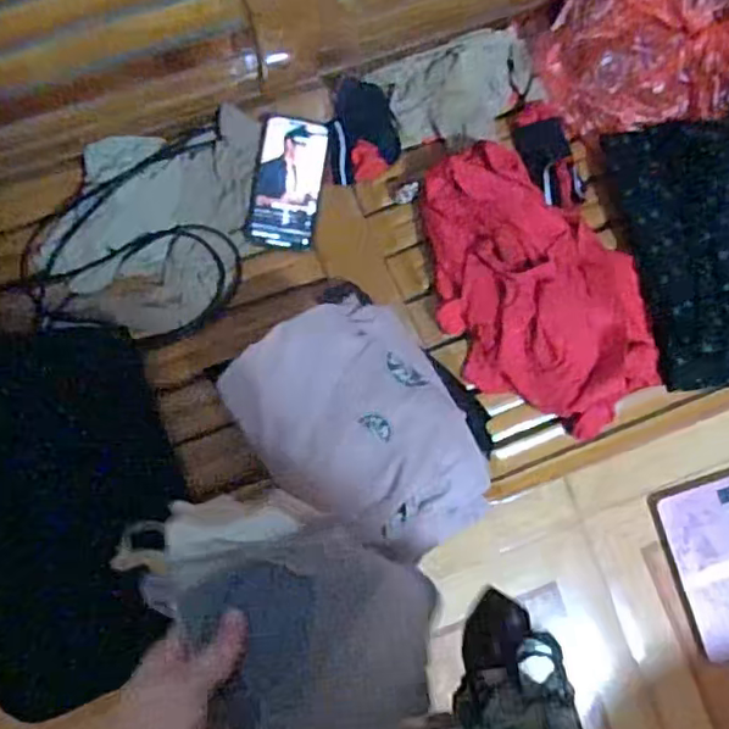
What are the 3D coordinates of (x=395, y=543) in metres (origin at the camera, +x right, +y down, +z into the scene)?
(0.030, 0.173, 0.700)

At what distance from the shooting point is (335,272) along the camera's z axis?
82.1cm

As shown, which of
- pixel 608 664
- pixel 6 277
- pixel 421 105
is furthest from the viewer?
pixel 608 664

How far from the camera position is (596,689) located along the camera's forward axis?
3.408ft

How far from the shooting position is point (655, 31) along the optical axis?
82.4 centimetres

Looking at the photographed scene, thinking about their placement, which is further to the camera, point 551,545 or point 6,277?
point 551,545

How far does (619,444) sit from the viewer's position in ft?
2.746

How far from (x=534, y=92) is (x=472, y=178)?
0.163 meters

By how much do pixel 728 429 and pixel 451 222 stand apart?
24.19 inches

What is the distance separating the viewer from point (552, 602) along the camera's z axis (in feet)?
3.467

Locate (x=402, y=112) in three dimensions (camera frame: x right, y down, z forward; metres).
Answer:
(0.046, -0.299, 0.856)

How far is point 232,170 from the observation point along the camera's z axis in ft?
2.713

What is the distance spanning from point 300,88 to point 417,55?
144mm

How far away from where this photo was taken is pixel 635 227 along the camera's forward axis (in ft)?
2.724

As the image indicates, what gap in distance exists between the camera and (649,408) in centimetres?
80.9

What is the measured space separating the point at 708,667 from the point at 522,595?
294mm

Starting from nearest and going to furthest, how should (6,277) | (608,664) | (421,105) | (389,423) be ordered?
(389,423)
(6,277)
(421,105)
(608,664)

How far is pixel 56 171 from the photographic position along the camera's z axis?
0.771 m

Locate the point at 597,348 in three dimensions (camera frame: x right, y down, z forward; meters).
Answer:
(0.243, -0.017, 0.750)

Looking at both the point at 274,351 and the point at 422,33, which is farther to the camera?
the point at 422,33

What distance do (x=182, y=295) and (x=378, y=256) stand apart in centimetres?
22.6

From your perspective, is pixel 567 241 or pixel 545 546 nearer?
pixel 567 241

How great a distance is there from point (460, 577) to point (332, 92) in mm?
677
